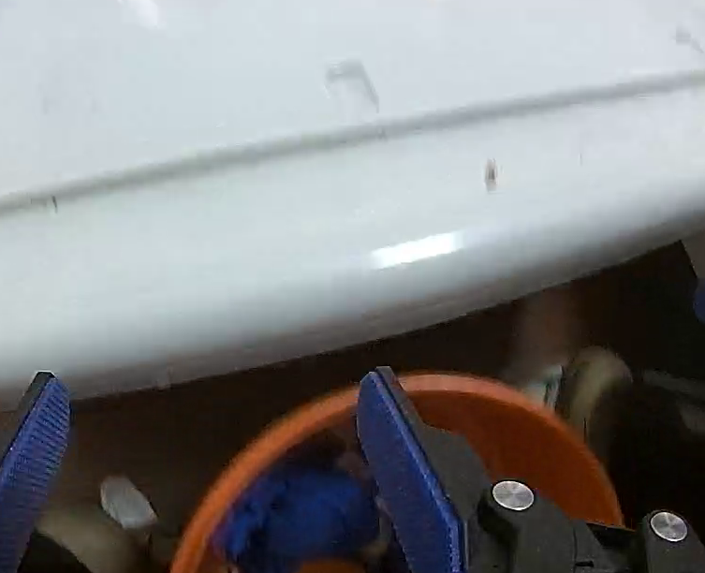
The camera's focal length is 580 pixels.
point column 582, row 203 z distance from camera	22.2 centimetres
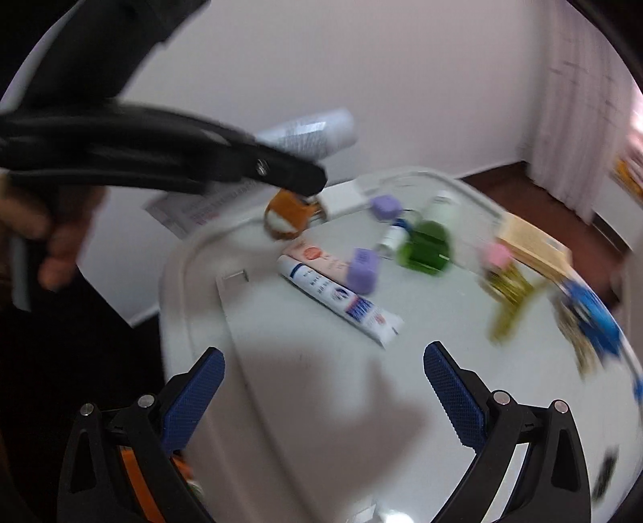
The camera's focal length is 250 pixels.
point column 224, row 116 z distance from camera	35.9 centimetres
